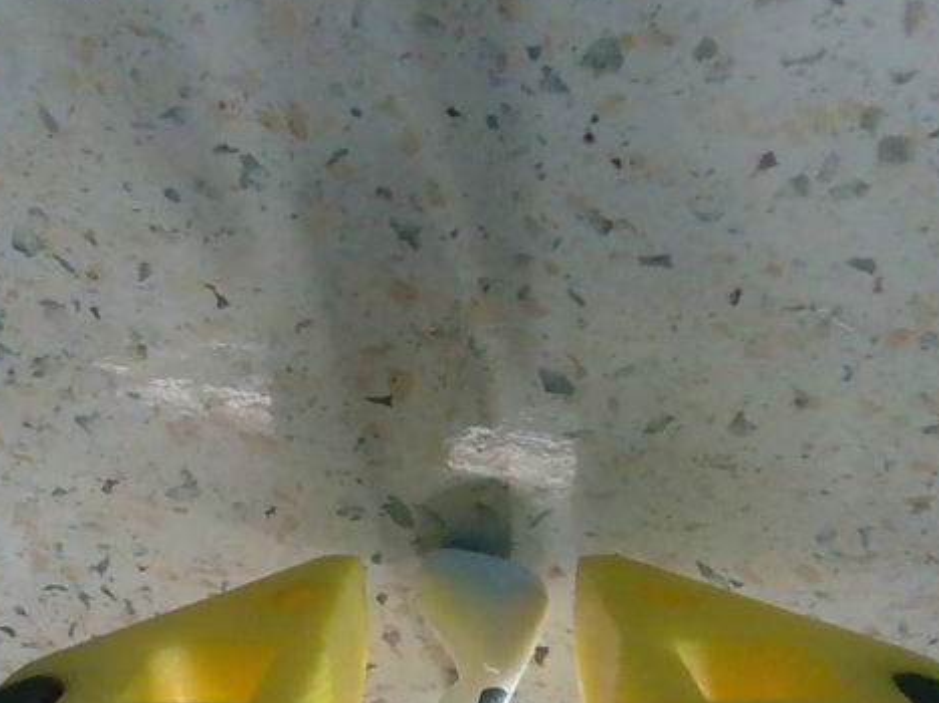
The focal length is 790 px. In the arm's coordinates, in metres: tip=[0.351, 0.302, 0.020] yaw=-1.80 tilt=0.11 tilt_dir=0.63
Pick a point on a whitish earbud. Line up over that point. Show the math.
Whitish earbud: pixel (489, 613)
Spot straight below the gripper: (469, 593)
Offset right in the picture ~ 0.003 m
Offset up in the picture ~ 0.000 m
Picture right, in the arm's axes = (cos(yaw), sin(yaw)) = (cos(-1.80), sin(-1.80)) = (-0.227, -0.974)
Picture up, in the arm's axes = (-sin(yaw), cos(yaw)) = (0.974, -0.227)
Move = offset right * picture right + offset up * picture up = 0.003 * (-0.227, -0.974) + 0.000 * (0.974, -0.227) = (-0.001, -0.003) m
Goal = tip + move = (0.351, 0.302) + (-0.001, -0.003) = (0.350, 0.299) m
Length of the move = sqrt((-0.001)**2 + (-0.003)**2) = 0.003 m
Lined up already (within 0.02 m)? 0.003 < 0.02, so yes
